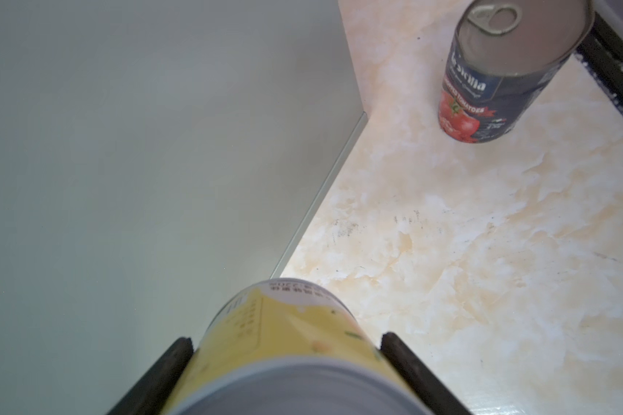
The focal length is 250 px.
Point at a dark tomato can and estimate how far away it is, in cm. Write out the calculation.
Position in the image: (496, 83)
Endpoints: (460, 19), (545, 87)
Size in pixels = √((545 − 460)² + (87 − 19)²) = 109 px
True size ≈ 7.8 cm
Depth = focal length × true size ÷ size in pixels = 250 × 7.8 ÷ 109 = 17.9 cm
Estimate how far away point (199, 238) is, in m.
0.176
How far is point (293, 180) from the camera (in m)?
0.244
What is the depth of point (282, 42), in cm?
15.5
